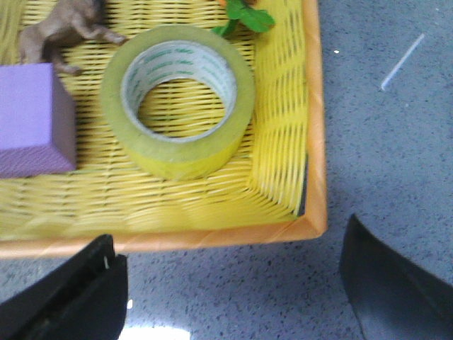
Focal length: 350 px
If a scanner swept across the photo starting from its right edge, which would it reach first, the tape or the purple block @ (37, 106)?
The tape.
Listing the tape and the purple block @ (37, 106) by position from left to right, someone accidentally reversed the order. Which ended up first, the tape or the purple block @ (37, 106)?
The tape.
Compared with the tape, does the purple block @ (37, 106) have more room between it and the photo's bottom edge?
No.
